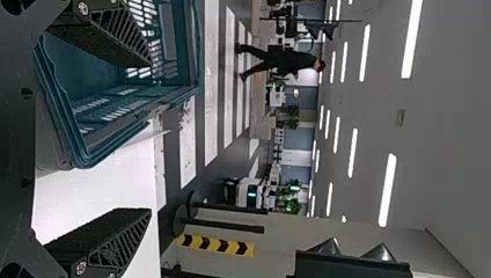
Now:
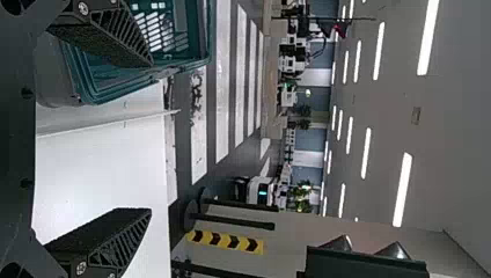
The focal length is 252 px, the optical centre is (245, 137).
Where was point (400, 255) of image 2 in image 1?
[385, 257]
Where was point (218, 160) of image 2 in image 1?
[207, 163]
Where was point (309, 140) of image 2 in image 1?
[298, 139]
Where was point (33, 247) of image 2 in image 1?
on the gripper
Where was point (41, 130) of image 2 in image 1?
hidden
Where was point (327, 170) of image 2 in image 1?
[315, 169]
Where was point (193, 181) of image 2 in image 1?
[182, 185]
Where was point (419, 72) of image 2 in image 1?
[403, 75]
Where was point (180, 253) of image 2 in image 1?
[169, 257]
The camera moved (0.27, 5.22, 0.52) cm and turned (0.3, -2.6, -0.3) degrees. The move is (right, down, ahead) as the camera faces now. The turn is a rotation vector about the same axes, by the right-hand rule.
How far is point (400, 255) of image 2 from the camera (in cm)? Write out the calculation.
Same point in image 1: (385, 257)
Lens distortion: small
With the camera's turn undone = (385, 257) rotated by (-0.3, 2.6, 0.3) degrees = (400, 263)
Disparity in y = 263 - 255 = 8 px, too small to triangulate
Depth by eye ≈ 165.2 cm
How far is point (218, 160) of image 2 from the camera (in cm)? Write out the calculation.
Same point in image 1: (207, 163)
Lens distortion: small
With the camera's turn undone = (207, 163) rotated by (-0.3, 2.6, 0.3) degrees = (218, 164)
Disparity in y = 164 - 160 = 4 px, too small to triangulate
Depth by eye ≈ 340.5 cm
